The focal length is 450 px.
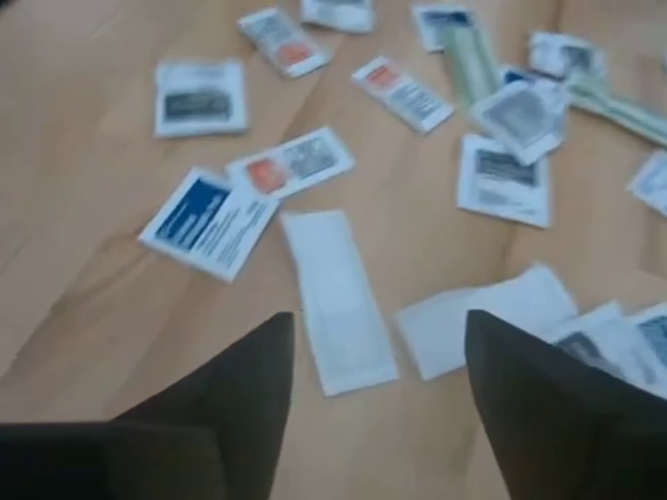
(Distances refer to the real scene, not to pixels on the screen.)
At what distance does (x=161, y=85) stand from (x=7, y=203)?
10.2 centimetres

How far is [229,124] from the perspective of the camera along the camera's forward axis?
9.85 inches

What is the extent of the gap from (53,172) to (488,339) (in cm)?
22.4

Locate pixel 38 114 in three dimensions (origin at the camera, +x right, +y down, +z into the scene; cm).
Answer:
(-15.8, -7.2, 24.1)

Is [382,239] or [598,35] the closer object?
[382,239]

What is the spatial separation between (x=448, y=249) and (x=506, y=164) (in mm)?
71

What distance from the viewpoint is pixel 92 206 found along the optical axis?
218mm

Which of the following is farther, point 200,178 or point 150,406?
point 200,178

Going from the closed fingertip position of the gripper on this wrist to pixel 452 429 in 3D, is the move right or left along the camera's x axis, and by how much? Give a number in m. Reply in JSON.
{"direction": "right", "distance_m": 0.037}

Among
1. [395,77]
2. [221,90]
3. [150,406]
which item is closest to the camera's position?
[150,406]

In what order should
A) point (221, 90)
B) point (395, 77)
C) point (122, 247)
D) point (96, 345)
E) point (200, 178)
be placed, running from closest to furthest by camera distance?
point (96, 345)
point (122, 247)
point (200, 178)
point (221, 90)
point (395, 77)

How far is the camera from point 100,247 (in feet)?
0.68

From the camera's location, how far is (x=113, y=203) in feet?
0.72

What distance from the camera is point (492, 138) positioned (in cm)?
26.9

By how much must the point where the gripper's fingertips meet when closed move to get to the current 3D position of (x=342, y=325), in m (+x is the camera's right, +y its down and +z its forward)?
(-0.008, 0.015, 0.093)

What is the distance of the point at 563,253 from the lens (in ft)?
0.77

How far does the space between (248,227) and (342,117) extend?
0.304 feet

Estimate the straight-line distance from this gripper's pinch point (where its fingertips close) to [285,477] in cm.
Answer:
9.6

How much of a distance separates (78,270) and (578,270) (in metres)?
0.24

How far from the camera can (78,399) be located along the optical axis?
0.18 meters

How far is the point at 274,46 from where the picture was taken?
0.29m

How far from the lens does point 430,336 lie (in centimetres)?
20.3

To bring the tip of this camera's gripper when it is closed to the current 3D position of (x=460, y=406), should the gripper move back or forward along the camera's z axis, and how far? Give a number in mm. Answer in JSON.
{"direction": "forward", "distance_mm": 82}

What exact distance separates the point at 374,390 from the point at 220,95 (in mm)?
185

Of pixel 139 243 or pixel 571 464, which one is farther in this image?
pixel 139 243

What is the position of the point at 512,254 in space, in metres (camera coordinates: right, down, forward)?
(0.093, 0.003, 0.231)

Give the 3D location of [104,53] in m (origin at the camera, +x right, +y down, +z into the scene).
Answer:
(-0.136, -0.117, 0.269)
